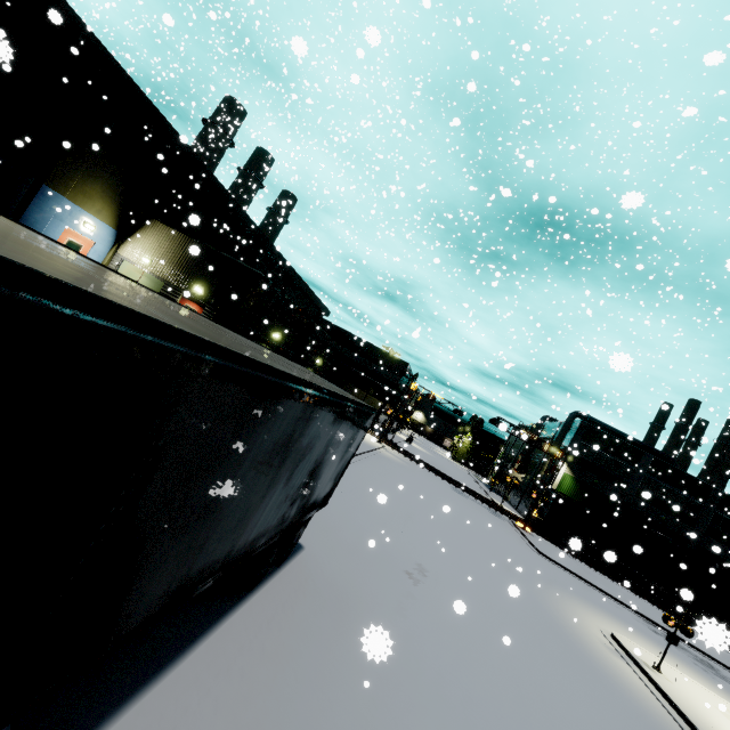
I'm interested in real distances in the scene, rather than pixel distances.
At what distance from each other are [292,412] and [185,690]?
3.70m

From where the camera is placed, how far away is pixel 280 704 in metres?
4.97

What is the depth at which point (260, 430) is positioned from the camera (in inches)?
146

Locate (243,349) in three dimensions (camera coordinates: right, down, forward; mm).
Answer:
(-1254, -159, 3768)

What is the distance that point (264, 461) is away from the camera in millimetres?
4199

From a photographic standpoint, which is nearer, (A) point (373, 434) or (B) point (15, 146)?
(B) point (15, 146)

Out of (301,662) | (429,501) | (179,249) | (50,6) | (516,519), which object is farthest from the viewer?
(516,519)

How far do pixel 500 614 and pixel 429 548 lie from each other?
3.47m

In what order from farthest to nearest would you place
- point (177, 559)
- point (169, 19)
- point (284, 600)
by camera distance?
point (284, 600)
point (169, 19)
point (177, 559)

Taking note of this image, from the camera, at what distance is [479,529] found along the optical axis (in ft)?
82.7

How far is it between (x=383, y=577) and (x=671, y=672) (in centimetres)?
1608

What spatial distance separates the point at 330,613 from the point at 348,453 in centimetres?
325

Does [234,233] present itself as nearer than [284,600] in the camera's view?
No

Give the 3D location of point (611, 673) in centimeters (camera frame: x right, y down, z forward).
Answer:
(870, 1087, 1286)

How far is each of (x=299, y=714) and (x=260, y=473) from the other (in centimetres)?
357

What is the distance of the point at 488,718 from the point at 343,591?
358 cm

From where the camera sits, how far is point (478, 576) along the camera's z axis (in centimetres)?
1512

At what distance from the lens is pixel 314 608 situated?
7328 mm

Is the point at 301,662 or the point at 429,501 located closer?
the point at 301,662

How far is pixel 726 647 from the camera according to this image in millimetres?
2000

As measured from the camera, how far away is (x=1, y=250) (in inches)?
59.1

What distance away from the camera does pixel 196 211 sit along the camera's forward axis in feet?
72.6

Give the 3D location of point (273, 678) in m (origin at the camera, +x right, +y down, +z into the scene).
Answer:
(-1.34, 4.55, 5.31)
